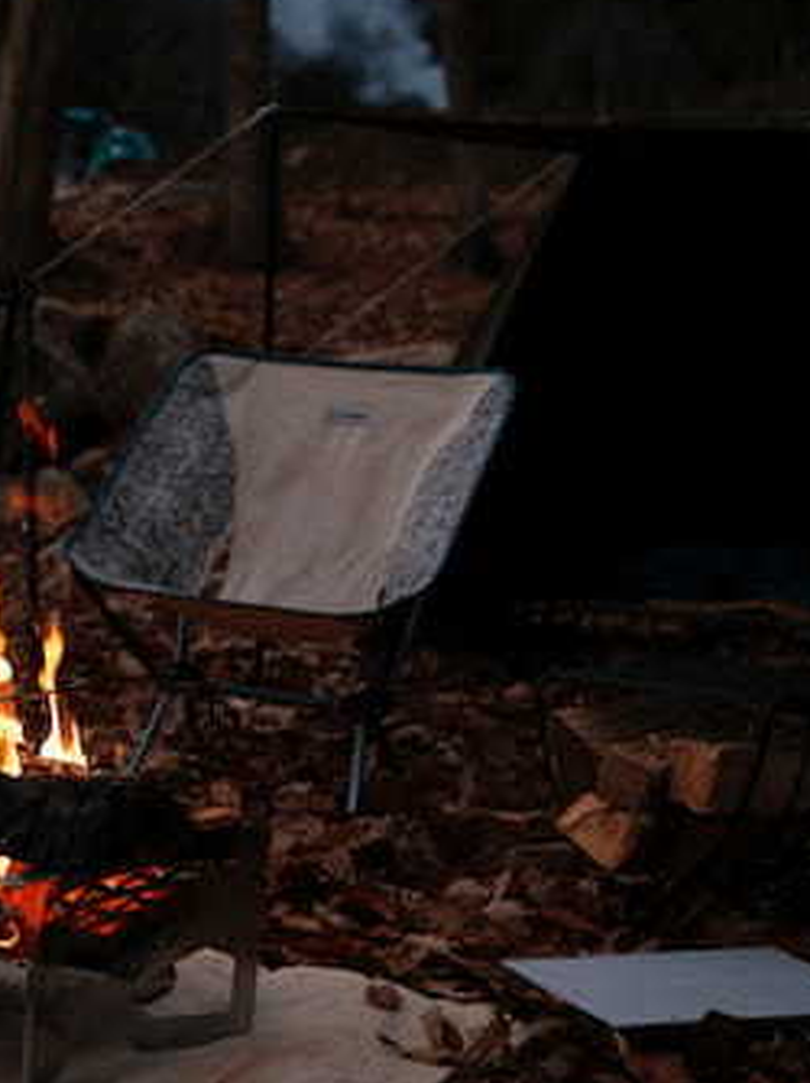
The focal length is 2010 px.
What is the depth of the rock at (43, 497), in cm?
796.5
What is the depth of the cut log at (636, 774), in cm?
416.0
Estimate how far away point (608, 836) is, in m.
4.199
